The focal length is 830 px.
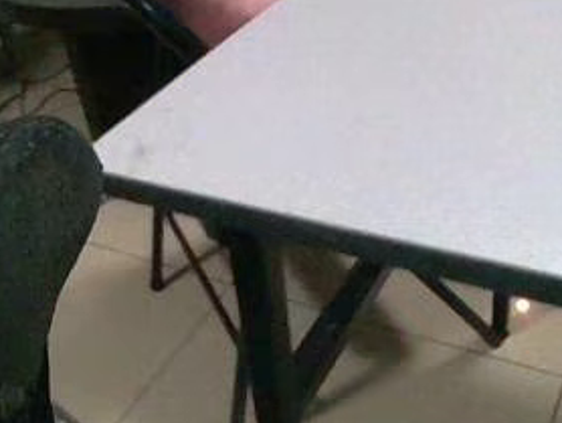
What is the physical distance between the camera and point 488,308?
1208mm

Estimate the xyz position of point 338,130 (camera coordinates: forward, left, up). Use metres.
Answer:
(0.424, -0.030, 0.042)

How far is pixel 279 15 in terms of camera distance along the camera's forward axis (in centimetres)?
56.4

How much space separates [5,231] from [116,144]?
378mm

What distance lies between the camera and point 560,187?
0.35 m

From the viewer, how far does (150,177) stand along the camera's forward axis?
41.2cm

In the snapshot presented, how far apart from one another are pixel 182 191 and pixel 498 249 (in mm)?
153

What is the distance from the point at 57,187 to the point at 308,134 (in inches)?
13.50

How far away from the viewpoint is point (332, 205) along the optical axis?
0.37 metres

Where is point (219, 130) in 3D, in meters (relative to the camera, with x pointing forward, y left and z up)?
(0.443, 0.033, 0.044)

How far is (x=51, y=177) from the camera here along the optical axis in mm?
85

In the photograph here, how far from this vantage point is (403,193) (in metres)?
0.37

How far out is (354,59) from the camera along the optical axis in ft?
1.61

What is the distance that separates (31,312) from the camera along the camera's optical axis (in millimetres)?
79

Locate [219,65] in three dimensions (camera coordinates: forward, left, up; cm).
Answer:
(51.0, 3.8, 9.1)
